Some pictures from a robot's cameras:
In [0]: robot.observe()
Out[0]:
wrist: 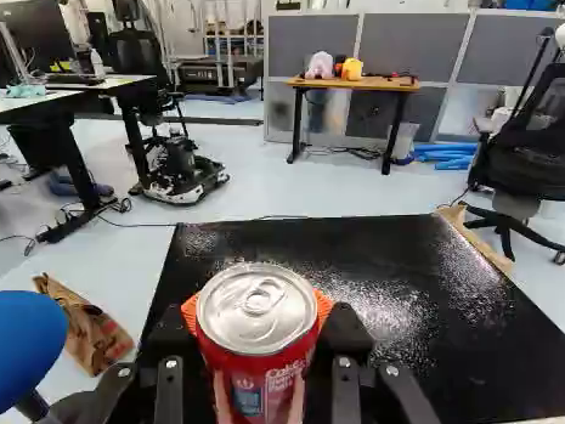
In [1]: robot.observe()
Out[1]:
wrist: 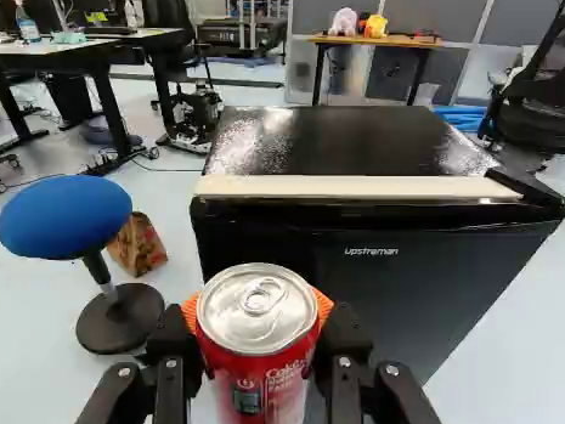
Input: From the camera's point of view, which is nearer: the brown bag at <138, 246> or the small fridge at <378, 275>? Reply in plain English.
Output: Of the small fridge at <378, 275> and the brown bag at <138, 246>, the one nearer the lens is the small fridge.
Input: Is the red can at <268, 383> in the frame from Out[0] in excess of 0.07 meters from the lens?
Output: Yes
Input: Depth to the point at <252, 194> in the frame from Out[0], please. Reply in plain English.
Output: From where the picture was taken, the point at <252, 194> in the frame from Out[0] is about 2.32 meters away.
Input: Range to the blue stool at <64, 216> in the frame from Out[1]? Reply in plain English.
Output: From where the picture was taken, the blue stool at <64, 216> in the frame from Out[1] is about 0.66 meters away.
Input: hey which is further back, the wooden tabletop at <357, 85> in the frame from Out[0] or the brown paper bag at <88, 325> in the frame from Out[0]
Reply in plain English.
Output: In terms of distance to the camera, between the wooden tabletop at <357, 85> in the frame from Out[0] and the brown paper bag at <88, 325> in the frame from Out[0] the larger belongs to the wooden tabletop.
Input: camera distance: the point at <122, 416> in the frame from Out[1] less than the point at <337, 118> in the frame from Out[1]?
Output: Yes
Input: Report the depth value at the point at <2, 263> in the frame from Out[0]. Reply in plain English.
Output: The camera sees the point at <2, 263> in the frame from Out[0] at a depth of 1.51 meters.
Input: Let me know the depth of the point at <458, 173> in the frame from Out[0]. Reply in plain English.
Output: The z-distance from the camera to the point at <458, 173> in the frame from Out[0] is 2.83 meters.
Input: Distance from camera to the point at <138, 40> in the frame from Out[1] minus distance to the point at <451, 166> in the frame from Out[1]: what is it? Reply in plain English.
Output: The depth offset of the point at <138, 40> in the frame from Out[1] relative to the point at <451, 166> in the frame from Out[1] is 1.32 meters.
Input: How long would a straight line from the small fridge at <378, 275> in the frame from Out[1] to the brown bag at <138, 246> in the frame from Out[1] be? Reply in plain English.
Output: Going straight from the small fridge at <378, 275> in the frame from Out[1] to the brown bag at <138, 246> in the frame from Out[1] covers 1.07 meters.
